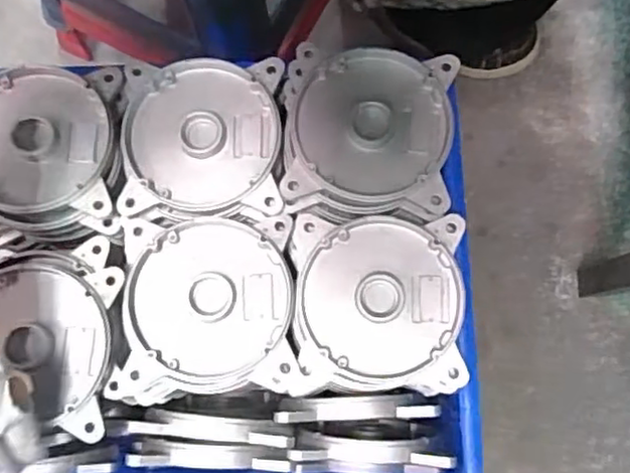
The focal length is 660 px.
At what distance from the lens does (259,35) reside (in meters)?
0.76

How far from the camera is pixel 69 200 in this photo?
59.4cm

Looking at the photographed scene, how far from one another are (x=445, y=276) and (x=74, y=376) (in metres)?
0.33

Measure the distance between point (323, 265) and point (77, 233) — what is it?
0.828ft

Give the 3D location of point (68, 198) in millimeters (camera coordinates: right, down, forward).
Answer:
(-221, -34, 593)

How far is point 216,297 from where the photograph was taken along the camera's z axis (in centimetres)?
57.2

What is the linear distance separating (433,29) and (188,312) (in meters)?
0.48

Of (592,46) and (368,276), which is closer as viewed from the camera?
(368,276)

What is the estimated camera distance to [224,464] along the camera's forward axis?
600 mm

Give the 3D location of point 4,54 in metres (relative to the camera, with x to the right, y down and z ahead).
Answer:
(-0.485, -0.284, 1.031)

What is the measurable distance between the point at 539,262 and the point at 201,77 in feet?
1.75

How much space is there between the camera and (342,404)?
60.2 centimetres

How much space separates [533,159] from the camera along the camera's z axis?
95.0 centimetres

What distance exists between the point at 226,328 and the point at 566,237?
0.55m

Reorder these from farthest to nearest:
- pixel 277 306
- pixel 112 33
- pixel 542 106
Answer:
pixel 542 106 → pixel 112 33 → pixel 277 306

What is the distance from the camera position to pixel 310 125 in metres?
0.60

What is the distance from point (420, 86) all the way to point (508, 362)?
43.6cm

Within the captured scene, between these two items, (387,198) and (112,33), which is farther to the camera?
(112,33)

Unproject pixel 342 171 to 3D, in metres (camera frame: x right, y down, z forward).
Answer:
(0.025, -0.058, 0.591)

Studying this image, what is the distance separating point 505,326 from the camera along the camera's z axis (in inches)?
34.79

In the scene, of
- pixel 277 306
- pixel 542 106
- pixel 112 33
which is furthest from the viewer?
pixel 542 106

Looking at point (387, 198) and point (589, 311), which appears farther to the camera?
point (589, 311)

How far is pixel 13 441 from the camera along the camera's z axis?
507 millimetres
